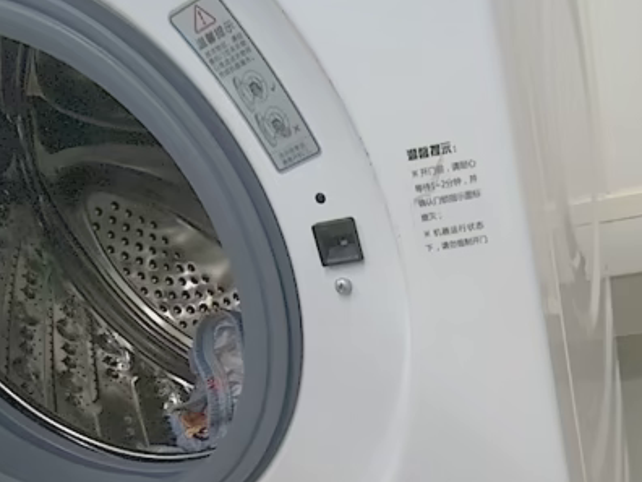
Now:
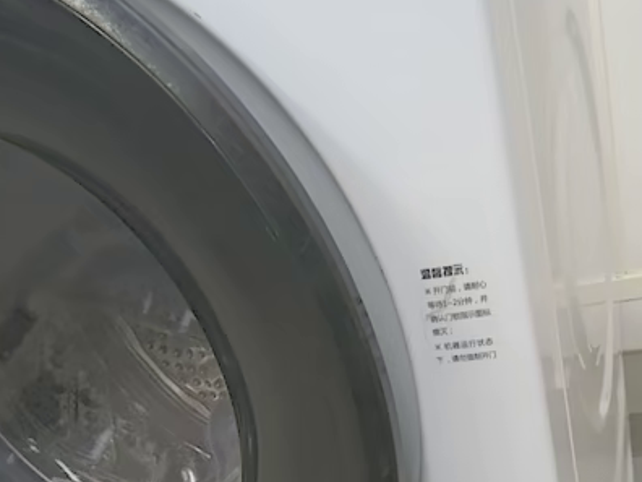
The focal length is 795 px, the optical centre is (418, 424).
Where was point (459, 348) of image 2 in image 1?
[449, 233]
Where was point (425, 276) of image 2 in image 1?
[412, 157]
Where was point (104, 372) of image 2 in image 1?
[79, 300]
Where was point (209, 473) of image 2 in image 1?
[195, 396]
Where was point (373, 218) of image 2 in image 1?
[355, 97]
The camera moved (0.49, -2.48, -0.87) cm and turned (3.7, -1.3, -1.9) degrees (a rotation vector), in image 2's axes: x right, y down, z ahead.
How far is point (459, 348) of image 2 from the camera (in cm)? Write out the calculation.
In image 1: (449, 233)
Lens distortion: small
Without the rotation = (449, 233) rotated by (-3.7, 1.3, 1.9) degrees = (472, 288)
Disparity in y = 288 − 348 = -60 px
Pixels from centre = 288 − 424 = -136 px
Depth = (focal length × move down − pixels from centre × move ahead) / disparity = (795 × (-2.48) − (-136) × (-0.87)) / (-60) = (-1971.6 − 118.32) / (-60) = -2089.92 / (-60) = 34.8 cm
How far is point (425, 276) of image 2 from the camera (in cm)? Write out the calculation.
In image 1: (412, 157)
Lens distortion: small
Without the rotation = (412, 157) rotated by (-3.7, 1.3, 1.9) degrees = (438, 213)
Disparity in y = 213 − 276 = -63 px
Pixels from centre = 213 − 424 = -211 px
Depth = (focal length × move down − pixels from centre × move ahead) / disparity = (795 × (-2.48) − (-211) × (-0.87)) / (-63) = (-1971.6 − 183.57) / (-63) = -2155.17 / (-63) = 34.2 cm
